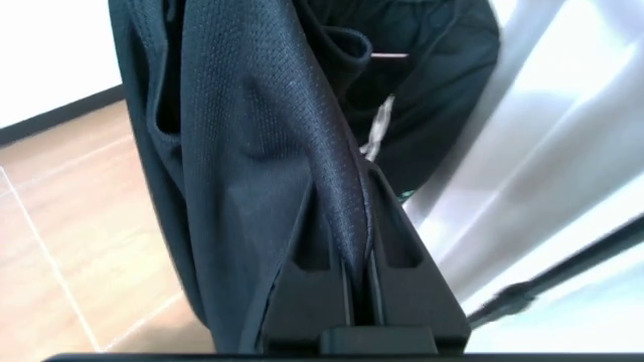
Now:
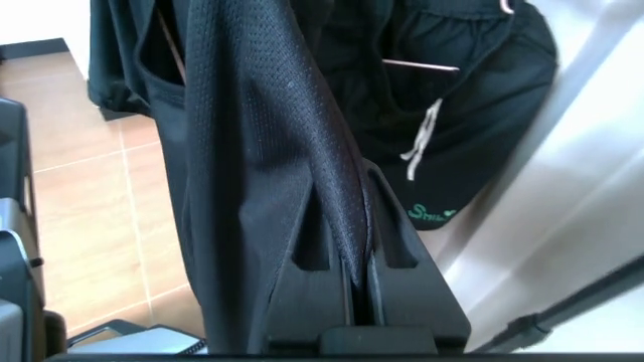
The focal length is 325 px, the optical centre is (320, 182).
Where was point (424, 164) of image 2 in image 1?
[382, 155]
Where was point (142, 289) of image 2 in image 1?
[90, 342]
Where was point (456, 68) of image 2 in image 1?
[406, 55]
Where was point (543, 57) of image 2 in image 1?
[488, 37]
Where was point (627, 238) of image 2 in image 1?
[570, 189]
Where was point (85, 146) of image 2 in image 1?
out of view
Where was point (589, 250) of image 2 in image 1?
[538, 203]
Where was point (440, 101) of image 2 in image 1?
[393, 95]
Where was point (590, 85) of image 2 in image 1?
[533, 59]
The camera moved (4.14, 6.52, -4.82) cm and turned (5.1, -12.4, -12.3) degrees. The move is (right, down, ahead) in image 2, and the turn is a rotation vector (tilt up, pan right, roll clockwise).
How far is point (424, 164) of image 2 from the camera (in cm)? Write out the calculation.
In image 1: (382, 155)
Lens distortion: small
With the camera's turn undone = (382, 155) rotated by (-5.1, 12.4, 12.3) degrees = (460, 206)
Disparity in y = 206 − 164 = 42 px
Pixels from centre = 206 − 182 = 24 px
Depth = (focal length × move down − pixels from centre × move ahead) ÷ disparity = (325 × 6.52 − 24 × (-4.82)) ÷ 42 = (2119 − (-115.68)) ÷ 42 = 2234.68 ÷ 42 = 53.2 cm
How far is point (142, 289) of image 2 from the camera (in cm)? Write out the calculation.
In image 1: (90, 342)
Lens distortion: small
With the camera's turn undone = (90, 342) rotated by (-5.1, 12.4, 12.3) degrees = (148, 314)
Disparity in y = 314 − 289 = 25 px
Pixels from centre = 314 − 182 = 132 px
Depth = (focal length × move down − pixels from centre × move ahead) ÷ disparity = (325 × 6.52 − 132 × (-4.82)) ÷ 25 = (2119 − (-636.24)) ÷ 25 = 2755.24 ÷ 25 = 110.2 cm
